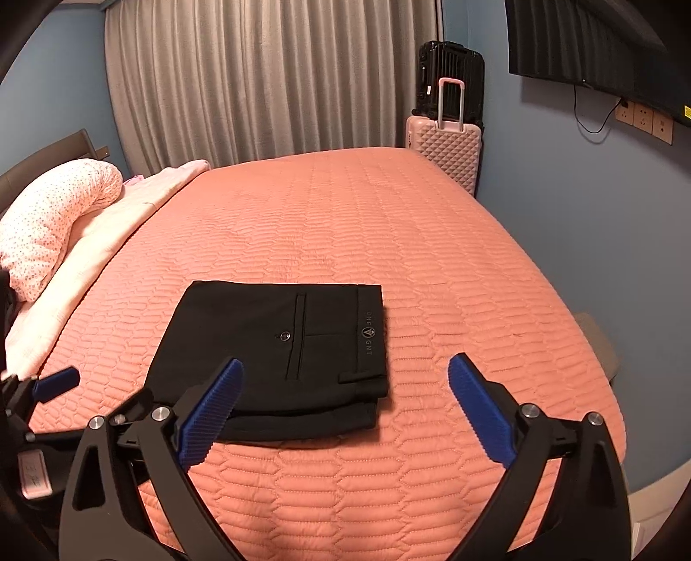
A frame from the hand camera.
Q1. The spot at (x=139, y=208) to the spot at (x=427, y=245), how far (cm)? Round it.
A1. 100

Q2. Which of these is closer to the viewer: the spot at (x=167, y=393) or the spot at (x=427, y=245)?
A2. spot at (x=167, y=393)

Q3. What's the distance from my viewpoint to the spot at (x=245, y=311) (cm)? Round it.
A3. 39

